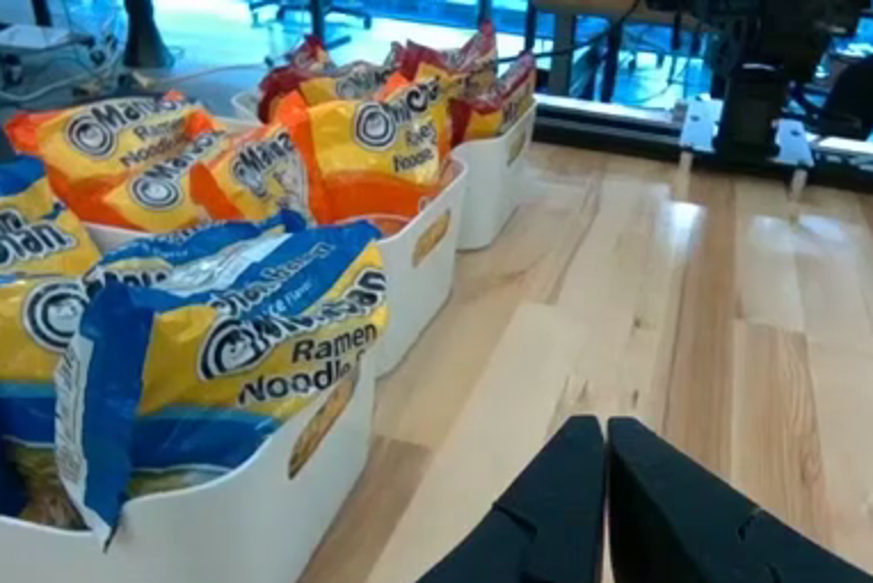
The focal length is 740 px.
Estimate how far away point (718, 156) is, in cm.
71.6
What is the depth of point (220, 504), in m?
0.202
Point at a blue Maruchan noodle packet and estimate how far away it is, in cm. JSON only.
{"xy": [204, 353], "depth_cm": 18.9}
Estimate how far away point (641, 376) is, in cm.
40.5
